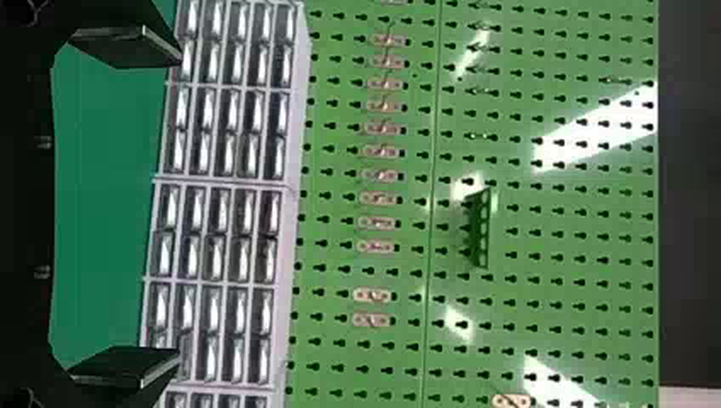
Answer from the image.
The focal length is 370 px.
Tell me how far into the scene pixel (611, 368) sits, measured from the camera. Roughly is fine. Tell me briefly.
The camera is separated from pixel (611, 368) by 29 in.
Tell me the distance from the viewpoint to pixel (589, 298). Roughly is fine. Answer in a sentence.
Seen from the camera, pixel (589, 298) lies at a depth of 30 in.
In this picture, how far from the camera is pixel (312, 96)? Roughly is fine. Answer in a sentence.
As far as I can tell, pixel (312, 96) is 31 in from the camera.
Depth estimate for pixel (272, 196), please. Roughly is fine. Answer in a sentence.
Seen from the camera, pixel (272, 196) lies at a depth of 24 in.
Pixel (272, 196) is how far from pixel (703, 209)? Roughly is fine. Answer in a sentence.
A string stretched from pixel (703, 209) to pixel (272, 196) would measure 60 in.
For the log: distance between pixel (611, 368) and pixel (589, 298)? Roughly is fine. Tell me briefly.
The distance separating pixel (611, 368) and pixel (589, 298) is roughly 6 in.
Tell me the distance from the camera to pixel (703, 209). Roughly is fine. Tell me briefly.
The depth of pixel (703, 209) is 51 in.
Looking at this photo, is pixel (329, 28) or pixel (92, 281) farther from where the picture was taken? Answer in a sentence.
Of pixel (329, 28) and pixel (92, 281), the one farther from the camera is pixel (329, 28).
